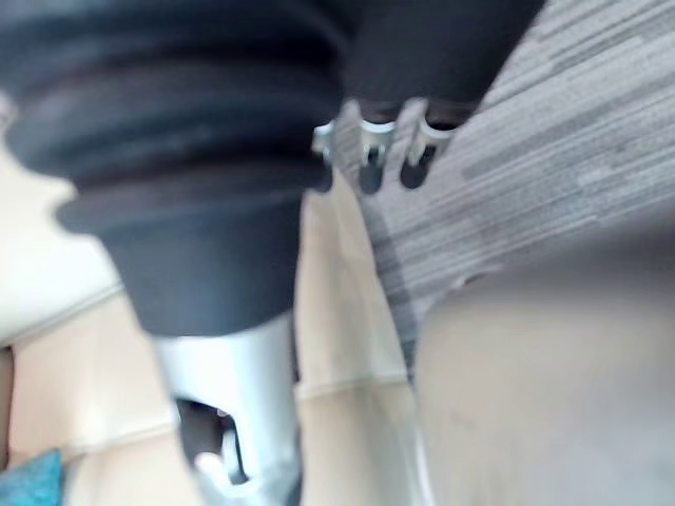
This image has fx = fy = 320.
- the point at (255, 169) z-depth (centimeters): 4.5
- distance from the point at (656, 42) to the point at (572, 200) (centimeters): 31.9
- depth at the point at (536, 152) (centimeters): 59.5
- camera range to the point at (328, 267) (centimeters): 37.8
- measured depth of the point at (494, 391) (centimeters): 11.6
